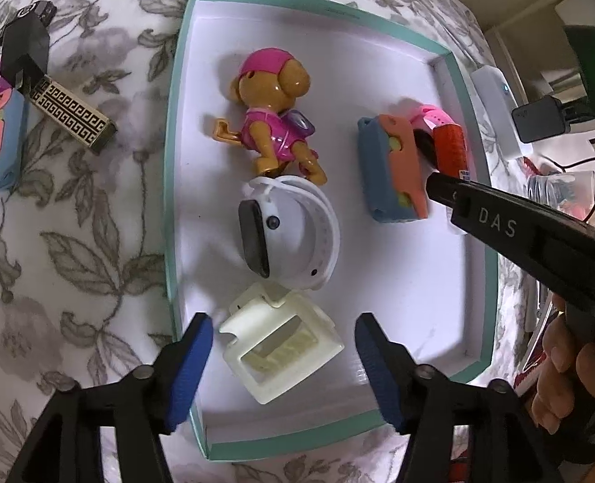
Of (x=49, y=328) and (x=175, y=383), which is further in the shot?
(x=49, y=328)

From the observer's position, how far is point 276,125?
0.432ft

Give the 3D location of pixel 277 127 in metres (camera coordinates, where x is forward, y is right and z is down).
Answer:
(0.132, -0.009, -0.058)

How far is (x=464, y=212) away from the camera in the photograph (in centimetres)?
9.4

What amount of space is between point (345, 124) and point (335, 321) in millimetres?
129

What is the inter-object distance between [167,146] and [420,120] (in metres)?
0.169

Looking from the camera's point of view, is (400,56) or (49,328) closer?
(49,328)

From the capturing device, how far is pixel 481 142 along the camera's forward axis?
0.187 meters

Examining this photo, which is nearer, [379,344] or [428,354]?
[379,344]

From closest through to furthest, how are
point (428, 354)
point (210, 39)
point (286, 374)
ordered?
point (286, 374)
point (210, 39)
point (428, 354)

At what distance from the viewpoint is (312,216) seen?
0.153 meters

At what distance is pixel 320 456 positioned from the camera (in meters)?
0.158

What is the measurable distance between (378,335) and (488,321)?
0.167m

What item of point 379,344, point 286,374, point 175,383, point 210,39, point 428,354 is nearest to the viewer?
point 175,383

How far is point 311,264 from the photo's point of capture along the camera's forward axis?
154mm

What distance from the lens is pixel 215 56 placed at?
148mm

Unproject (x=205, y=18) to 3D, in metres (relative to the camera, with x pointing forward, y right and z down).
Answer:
(0.145, -0.064, -0.164)

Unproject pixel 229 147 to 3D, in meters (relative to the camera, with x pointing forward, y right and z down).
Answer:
(0.149, -0.039, -0.054)

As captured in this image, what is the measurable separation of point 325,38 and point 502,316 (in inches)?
12.55

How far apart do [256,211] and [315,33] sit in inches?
6.46

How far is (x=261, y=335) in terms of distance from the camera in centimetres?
12.2

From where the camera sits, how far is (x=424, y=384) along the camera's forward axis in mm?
68

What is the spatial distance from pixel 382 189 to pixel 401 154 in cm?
2.9
